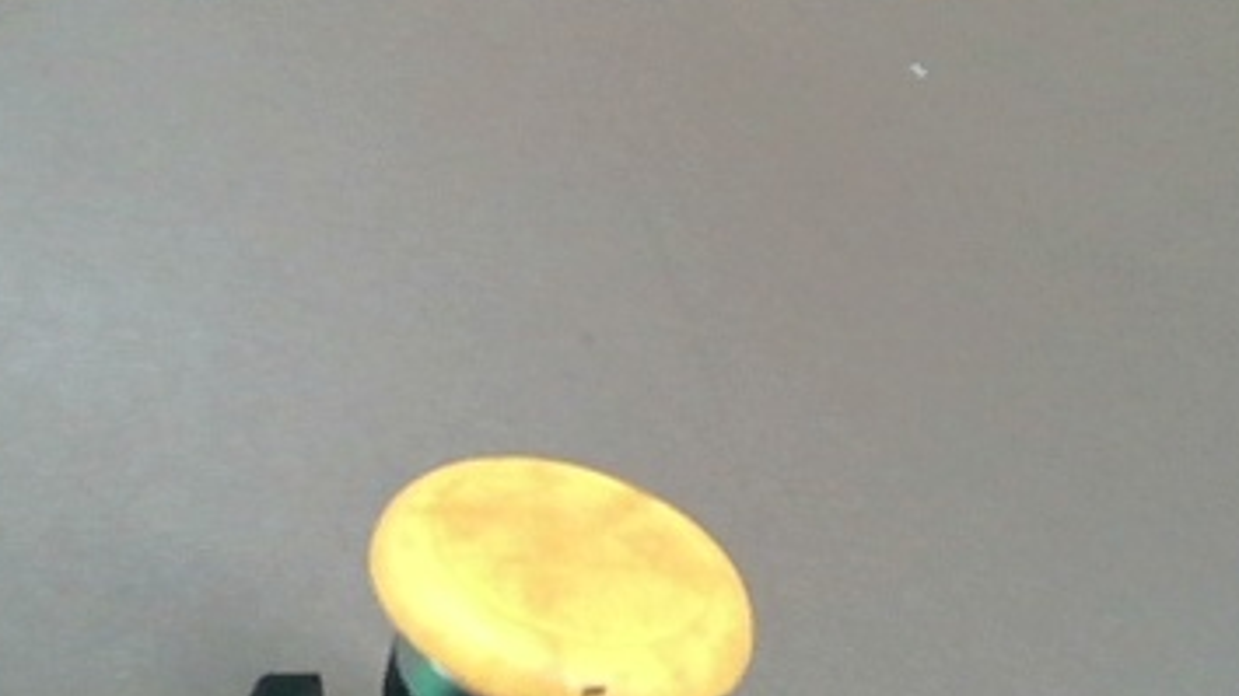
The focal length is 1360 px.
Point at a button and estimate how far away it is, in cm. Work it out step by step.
Location: (558, 634)
Edges: (373, 531), (751, 657)
Span in the image = √((751 - 373)² + (657 - 531)²) = 398 px
Physical span ≈ 3.7 cm
Distance from the camera = focal length × physical span / span in the image = 1360 × 3.7 / 398 = 12.6 cm
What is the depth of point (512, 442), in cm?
29.1
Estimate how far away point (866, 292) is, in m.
0.30
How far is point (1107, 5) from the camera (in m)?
0.34
